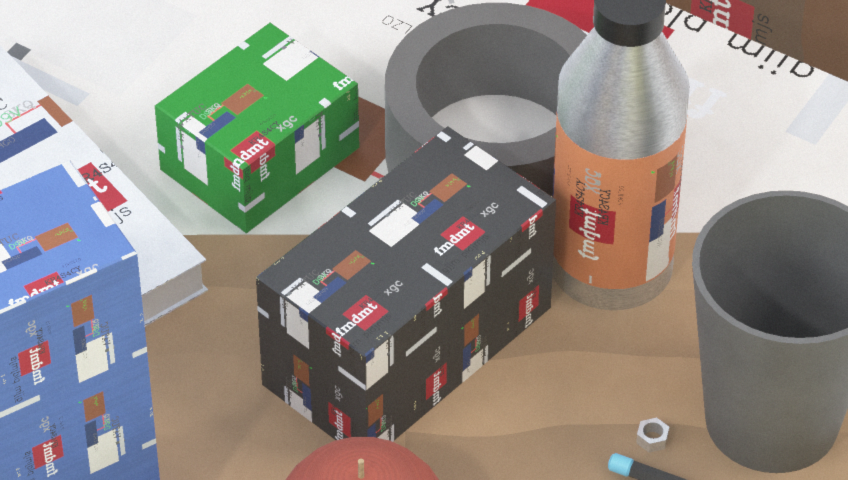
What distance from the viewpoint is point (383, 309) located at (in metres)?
1.352

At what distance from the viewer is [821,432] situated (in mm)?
1370

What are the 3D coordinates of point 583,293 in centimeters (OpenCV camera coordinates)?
(7.2, 2.4, 144.7)

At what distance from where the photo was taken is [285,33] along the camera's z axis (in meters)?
1.504

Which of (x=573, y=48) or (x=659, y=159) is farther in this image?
(x=573, y=48)

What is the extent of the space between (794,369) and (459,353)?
0.527 feet

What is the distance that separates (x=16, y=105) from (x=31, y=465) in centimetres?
27.9

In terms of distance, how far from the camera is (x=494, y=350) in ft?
4.687

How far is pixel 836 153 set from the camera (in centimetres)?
151.7

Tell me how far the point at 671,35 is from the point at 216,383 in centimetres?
30.6

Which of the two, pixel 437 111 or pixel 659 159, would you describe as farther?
pixel 437 111

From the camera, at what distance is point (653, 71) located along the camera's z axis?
1.353 meters

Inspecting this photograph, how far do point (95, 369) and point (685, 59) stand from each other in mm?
421

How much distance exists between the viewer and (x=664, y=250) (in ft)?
4.705

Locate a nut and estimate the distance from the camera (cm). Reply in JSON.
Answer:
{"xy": [656, 428], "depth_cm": 140.2}

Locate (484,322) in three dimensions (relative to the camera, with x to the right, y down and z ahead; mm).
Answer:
(27, 36, 1405)

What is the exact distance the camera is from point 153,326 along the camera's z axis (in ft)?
4.735
